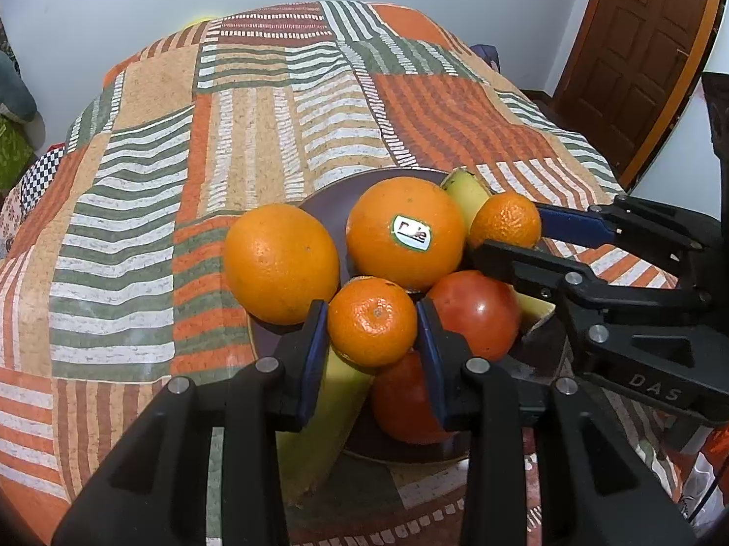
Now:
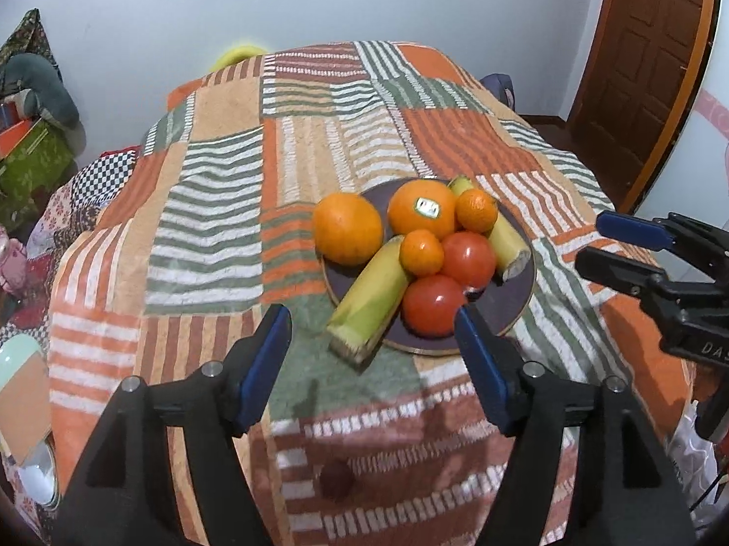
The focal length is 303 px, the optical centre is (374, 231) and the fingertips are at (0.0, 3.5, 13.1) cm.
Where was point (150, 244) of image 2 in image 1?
[50, 280]
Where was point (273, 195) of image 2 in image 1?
[195, 200]
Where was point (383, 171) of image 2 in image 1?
[345, 160]
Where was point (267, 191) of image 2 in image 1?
[189, 195]
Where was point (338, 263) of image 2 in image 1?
[266, 321]
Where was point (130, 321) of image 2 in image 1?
[40, 384]
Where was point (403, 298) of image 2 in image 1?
[368, 396]
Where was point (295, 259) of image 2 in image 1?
[213, 307]
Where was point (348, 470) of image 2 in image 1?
out of view
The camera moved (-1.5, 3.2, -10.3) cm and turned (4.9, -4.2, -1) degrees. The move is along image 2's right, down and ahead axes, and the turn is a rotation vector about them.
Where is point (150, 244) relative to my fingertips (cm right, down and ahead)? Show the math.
In image 1: (50, 280)
Lens distortion: too large to triangulate
Depth by eye ≈ 24.2 cm
Right of the camera ≈ -22.4 cm
Down from the camera ≈ 1.3 cm
Offset = (right, down, depth) - fingertips = (-22.4, 1.3, 24.2) - (0.0, 3.5, 13.1) = (-22.4, -2.2, 11.1) cm
Between the fingers? no
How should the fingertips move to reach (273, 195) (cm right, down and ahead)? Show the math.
In image 1: (195, 200)
Lens distortion: too large to triangulate
Depth by eye ≈ 32.9 cm
Right of the camera ≈ -11.4 cm
Down from the camera ≈ -4.0 cm
Offset = (right, down, depth) - fingertips = (-11.4, -4.0, 32.9) - (0.0, 3.5, 13.1) = (-11.4, -7.5, 19.8) cm
Between the fingers? no
